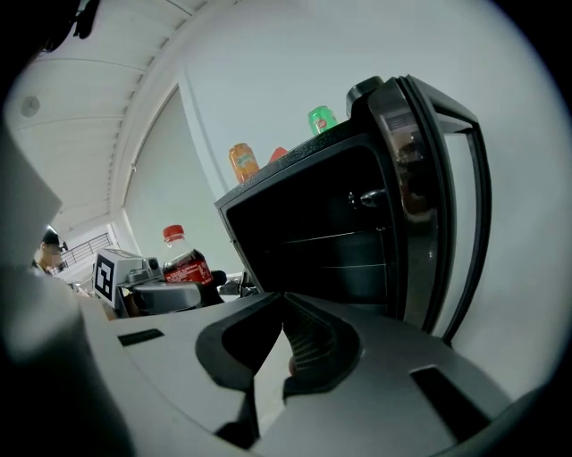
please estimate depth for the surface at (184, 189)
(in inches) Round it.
38 in, roughly.

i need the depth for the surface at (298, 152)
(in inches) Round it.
Its depth is about 7 in.

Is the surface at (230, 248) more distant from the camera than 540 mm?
Yep.

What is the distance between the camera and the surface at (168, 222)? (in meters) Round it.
Maybe 1.27 m.

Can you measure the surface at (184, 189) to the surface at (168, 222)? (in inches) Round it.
About 24 in, straight-line.

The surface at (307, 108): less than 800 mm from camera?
Yep.

